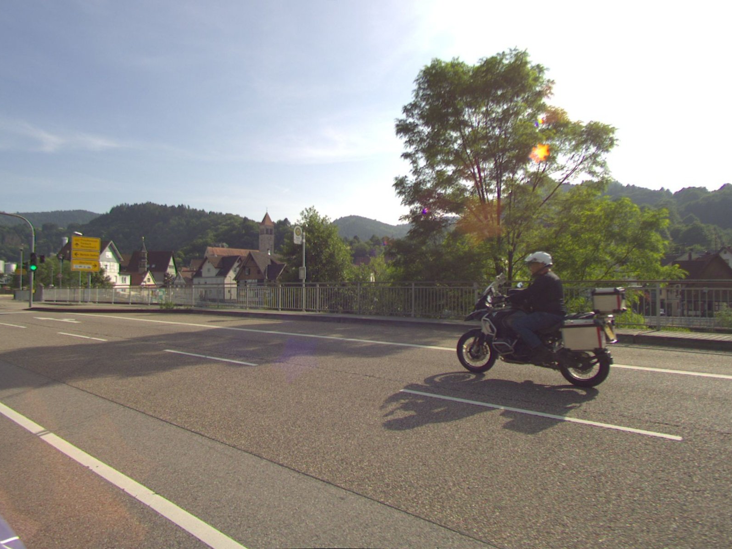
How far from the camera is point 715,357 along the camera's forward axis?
201 inches

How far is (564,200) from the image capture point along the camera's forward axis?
60.6ft

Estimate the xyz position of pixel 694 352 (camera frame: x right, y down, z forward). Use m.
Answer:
(3.55, 0.83, 5.22)

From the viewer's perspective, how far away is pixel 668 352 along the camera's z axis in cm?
546

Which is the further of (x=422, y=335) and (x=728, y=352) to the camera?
(x=422, y=335)

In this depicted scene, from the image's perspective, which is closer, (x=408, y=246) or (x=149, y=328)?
(x=149, y=328)

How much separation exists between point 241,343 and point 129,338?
3769 millimetres

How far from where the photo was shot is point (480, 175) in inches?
741

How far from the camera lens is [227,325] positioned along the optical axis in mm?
15019

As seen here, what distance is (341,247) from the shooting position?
25892 millimetres

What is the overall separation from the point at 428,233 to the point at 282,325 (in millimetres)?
7884

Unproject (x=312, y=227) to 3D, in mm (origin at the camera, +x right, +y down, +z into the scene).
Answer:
(-3069, -2610, 25667)

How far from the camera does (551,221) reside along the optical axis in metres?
18.8

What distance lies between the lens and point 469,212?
759 inches

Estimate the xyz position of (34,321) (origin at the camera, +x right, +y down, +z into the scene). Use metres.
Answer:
(-12.91, 1.80, 16.95)

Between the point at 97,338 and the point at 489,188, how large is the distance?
1465cm

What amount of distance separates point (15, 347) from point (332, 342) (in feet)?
24.8

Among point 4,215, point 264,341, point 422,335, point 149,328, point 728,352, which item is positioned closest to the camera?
point 728,352

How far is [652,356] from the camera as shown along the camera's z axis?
18.5ft

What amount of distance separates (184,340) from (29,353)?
3.22 m

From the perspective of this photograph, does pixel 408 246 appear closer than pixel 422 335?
No

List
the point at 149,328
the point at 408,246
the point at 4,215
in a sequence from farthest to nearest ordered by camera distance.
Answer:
the point at 4,215 → the point at 408,246 → the point at 149,328

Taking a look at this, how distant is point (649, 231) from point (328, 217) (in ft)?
53.2
